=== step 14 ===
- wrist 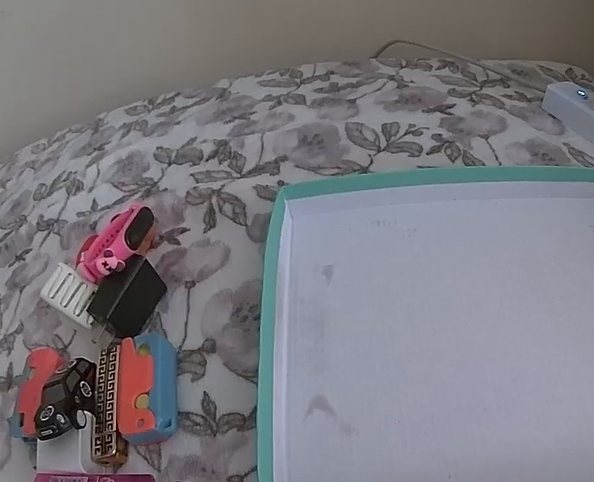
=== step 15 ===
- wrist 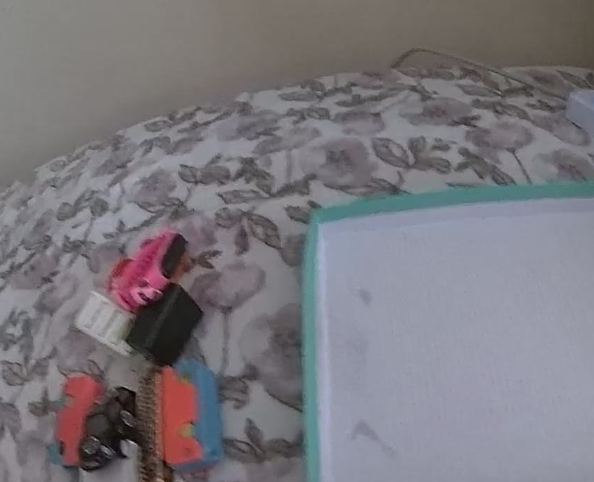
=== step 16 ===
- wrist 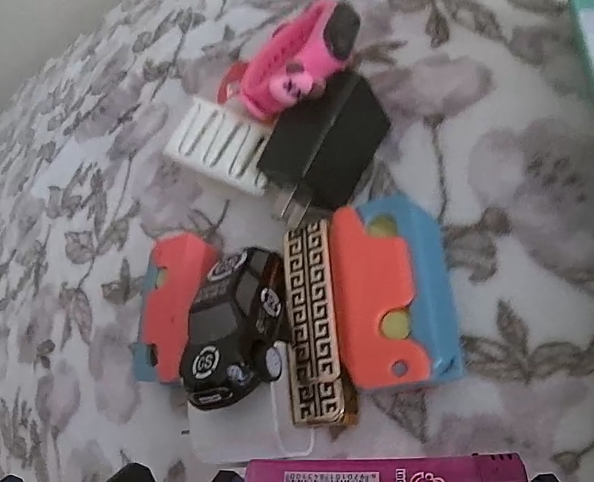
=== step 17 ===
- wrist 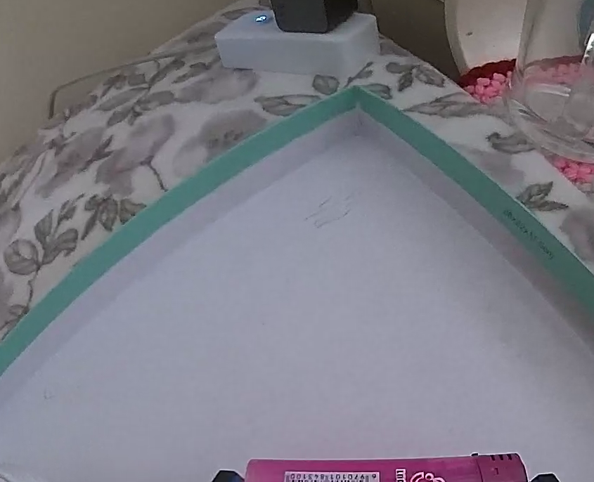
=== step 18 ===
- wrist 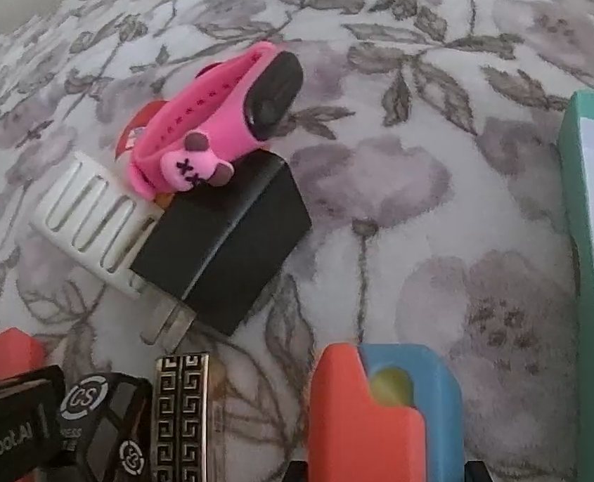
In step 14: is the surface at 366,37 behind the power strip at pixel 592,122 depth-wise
yes
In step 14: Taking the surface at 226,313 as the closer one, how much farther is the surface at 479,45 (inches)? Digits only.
8.9
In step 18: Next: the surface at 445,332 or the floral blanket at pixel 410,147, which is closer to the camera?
surface at 445,332
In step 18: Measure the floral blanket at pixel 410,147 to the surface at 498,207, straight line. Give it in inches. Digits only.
1.7
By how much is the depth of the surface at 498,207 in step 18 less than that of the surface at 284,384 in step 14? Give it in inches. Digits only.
3.6
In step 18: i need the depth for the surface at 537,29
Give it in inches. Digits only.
7.9
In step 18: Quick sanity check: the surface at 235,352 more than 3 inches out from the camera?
yes
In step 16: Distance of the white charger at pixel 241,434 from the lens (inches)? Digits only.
5.5
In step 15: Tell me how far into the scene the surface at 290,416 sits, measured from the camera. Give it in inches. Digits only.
9.6
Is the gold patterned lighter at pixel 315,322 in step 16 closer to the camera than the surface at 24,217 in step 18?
yes
